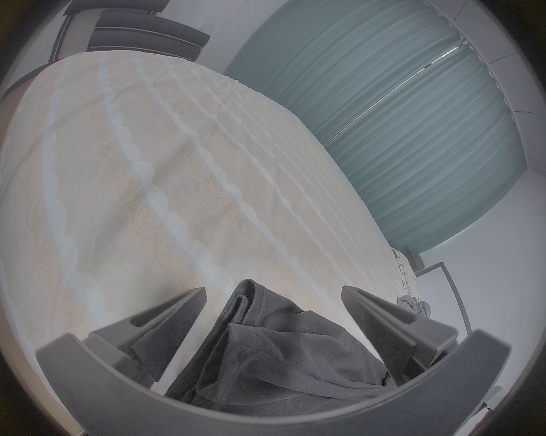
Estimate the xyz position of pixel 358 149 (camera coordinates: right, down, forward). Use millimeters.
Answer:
(837, -672, 1238)

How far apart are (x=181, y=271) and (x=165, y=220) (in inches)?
1.60

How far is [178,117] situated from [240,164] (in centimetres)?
10.8

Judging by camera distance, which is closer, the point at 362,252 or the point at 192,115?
the point at 192,115

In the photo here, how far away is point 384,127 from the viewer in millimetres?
1032

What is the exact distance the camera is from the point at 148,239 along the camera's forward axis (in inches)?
3.25

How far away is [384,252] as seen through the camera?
74.4 cm

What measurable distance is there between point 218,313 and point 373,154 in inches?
64.81

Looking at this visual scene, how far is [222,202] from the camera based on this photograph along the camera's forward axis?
145 mm

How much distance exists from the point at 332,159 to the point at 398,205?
968mm

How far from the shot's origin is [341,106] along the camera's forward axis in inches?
44.20

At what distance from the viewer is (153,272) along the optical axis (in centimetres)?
7.6

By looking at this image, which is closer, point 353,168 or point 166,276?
point 166,276

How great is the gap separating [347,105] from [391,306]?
1.66m

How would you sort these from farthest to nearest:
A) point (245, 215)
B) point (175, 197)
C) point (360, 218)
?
point (360, 218)
point (245, 215)
point (175, 197)

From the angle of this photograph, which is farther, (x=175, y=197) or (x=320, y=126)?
(x=320, y=126)

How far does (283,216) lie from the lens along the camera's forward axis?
205mm

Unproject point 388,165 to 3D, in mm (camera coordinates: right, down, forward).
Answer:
(1127, -515, 1160)

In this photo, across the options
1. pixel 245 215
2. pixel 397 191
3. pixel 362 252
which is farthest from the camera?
pixel 397 191

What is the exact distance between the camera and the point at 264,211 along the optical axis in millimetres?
183

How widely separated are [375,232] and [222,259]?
3.294 feet

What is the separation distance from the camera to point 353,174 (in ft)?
4.47

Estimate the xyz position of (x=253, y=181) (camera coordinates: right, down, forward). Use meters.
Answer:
(-0.026, -0.050, 0.196)
